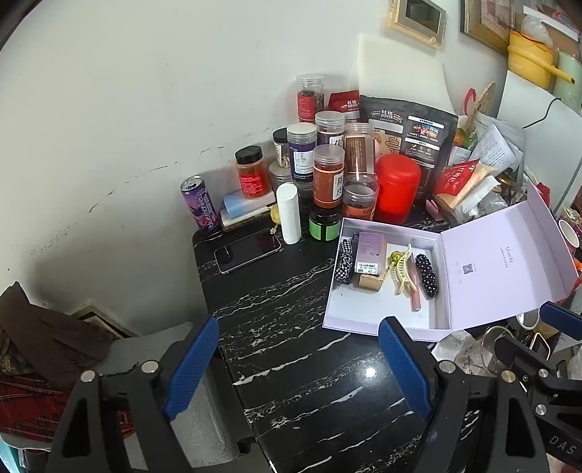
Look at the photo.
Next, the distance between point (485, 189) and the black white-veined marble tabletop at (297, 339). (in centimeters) It comes to 53.7 centimeters.
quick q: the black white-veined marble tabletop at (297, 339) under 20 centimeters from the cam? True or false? false
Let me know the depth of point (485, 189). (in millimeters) About 421 millimeters from the camera.
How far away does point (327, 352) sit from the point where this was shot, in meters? It's roughly 0.365 meters from the lens.
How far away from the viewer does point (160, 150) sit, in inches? It's roughly 16.7 inches from the lens.
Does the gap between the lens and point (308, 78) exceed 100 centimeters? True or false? false
